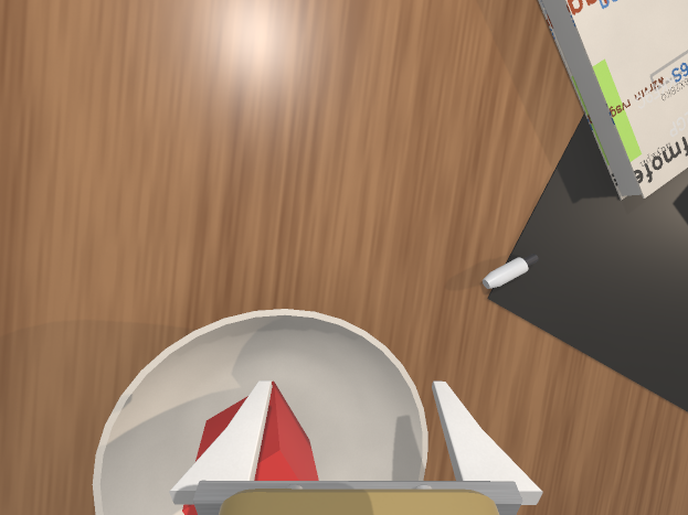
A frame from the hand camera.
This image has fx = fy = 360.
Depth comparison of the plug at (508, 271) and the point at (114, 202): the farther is the plug at (508, 271).
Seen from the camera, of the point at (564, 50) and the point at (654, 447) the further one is the point at (654, 447).
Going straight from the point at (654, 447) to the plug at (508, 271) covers 201mm.
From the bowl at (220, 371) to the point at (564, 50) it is 276mm.
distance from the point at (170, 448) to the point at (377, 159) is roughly 191mm
